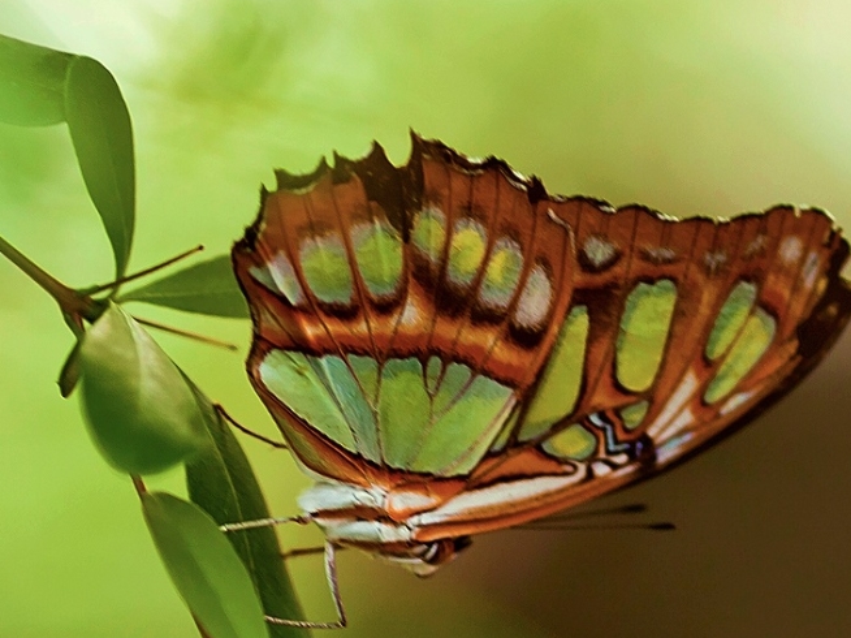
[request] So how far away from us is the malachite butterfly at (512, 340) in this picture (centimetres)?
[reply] 16.0 cm
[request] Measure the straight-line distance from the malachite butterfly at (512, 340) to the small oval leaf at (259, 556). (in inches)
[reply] 1.2 in
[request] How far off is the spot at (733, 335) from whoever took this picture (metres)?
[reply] 0.166 m
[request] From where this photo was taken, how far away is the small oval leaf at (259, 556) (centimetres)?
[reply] 14.3 cm
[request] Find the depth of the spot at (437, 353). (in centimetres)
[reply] 16.0 cm
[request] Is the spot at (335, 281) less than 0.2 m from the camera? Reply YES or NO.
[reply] YES
